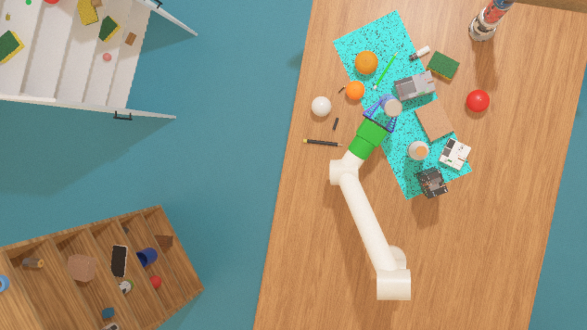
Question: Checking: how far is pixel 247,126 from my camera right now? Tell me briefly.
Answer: Roughly 2.50 metres from the viewpoint.

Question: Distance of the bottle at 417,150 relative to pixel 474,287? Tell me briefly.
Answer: Roughly 0.56 metres.

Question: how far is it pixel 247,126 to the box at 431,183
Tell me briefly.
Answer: 1.39 metres

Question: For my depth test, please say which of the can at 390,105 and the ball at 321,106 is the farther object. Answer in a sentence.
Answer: The ball lies farther out.

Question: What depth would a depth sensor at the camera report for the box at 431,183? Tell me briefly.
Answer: Estimated at 1.31 metres.

